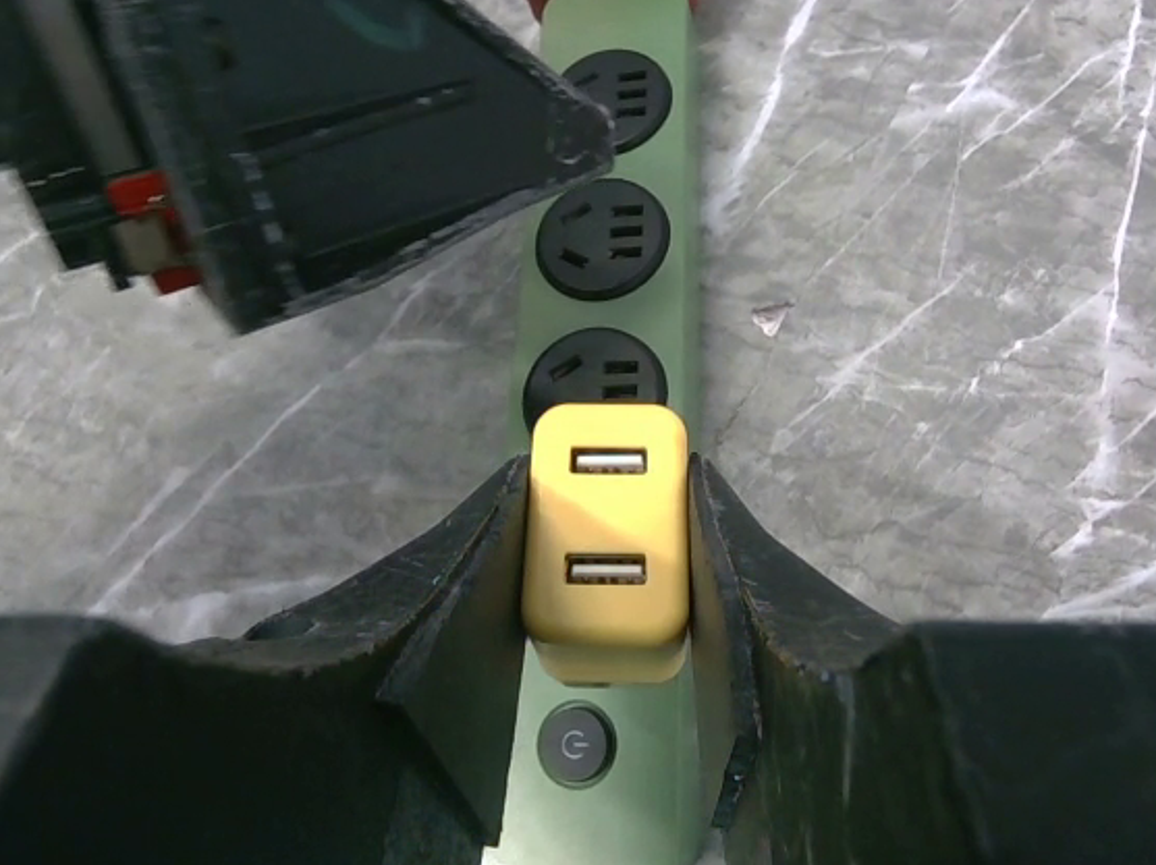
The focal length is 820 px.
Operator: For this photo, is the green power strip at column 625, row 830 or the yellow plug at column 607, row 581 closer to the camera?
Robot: The yellow plug is closest.
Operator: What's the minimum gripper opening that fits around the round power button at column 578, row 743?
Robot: Maybe 1.7 cm.
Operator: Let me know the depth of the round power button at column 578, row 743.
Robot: 17.5 cm or so.
